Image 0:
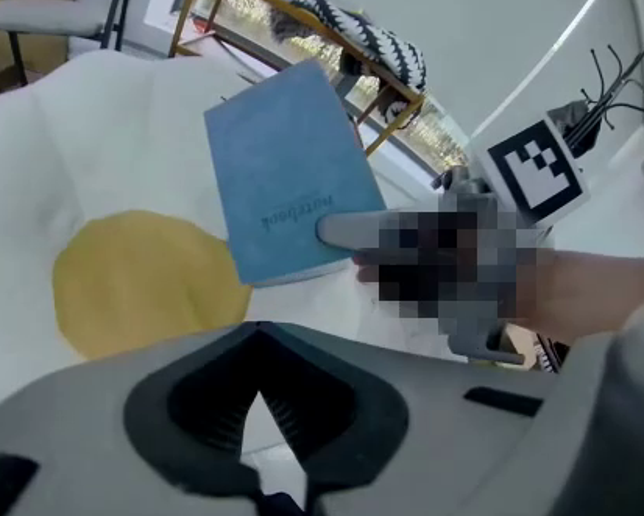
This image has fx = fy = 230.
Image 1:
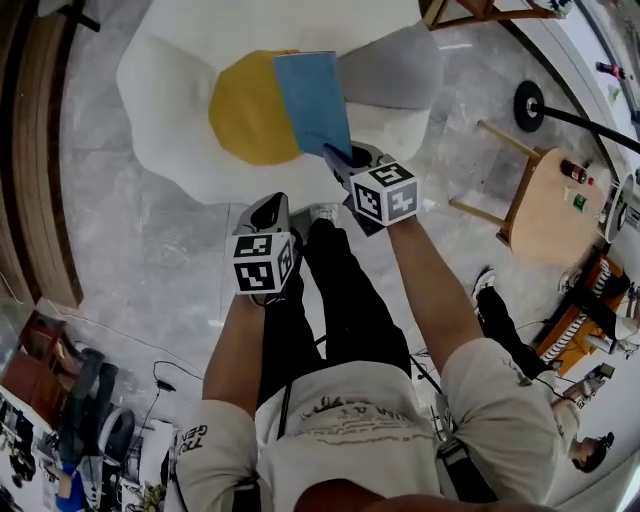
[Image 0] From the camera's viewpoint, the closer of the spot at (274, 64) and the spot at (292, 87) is the spot at (292, 87).
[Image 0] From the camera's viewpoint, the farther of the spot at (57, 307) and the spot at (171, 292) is the spot at (171, 292).
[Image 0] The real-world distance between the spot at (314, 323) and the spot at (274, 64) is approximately 0.853 m.
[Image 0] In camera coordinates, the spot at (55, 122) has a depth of 0.189 m.
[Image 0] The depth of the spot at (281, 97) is 0.199 m.
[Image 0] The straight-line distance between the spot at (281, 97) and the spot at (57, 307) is 0.440 m.
